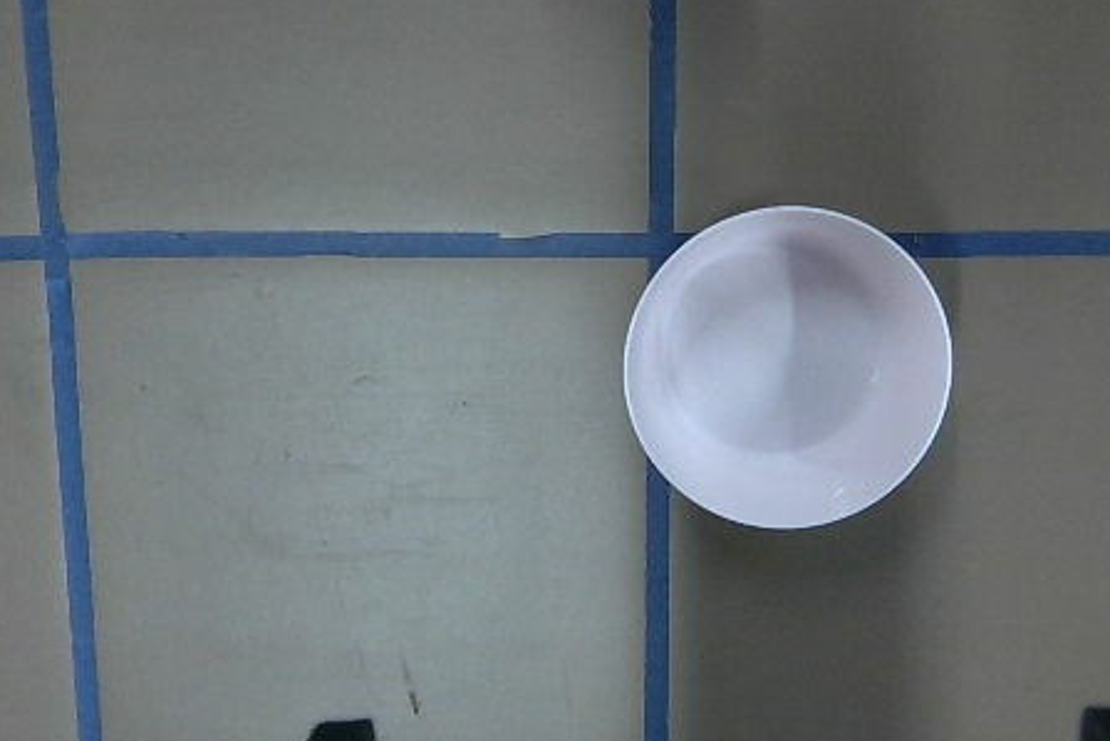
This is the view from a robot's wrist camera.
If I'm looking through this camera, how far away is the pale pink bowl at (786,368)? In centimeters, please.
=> 45.6 cm or so.
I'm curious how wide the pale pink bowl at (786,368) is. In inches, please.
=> Best guess: 4.8 in.
